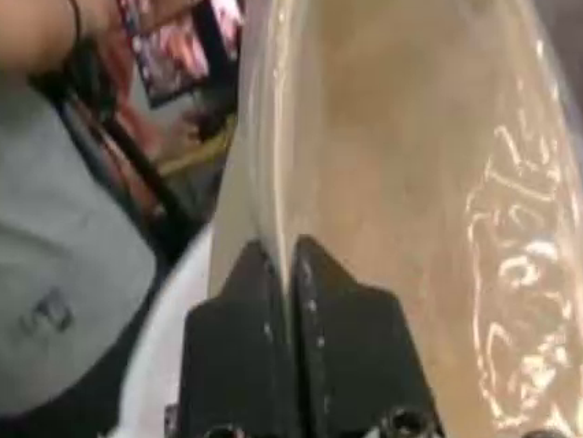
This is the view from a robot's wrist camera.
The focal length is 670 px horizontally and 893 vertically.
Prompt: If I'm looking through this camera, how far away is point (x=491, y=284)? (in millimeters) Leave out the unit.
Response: 208

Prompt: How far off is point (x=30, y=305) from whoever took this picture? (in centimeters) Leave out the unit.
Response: 81

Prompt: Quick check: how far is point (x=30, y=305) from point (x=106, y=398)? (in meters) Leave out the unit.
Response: 0.14

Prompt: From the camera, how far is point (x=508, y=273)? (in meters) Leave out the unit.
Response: 0.21

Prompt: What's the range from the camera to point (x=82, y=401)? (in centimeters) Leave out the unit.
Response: 85

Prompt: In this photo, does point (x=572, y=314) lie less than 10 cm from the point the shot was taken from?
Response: nope

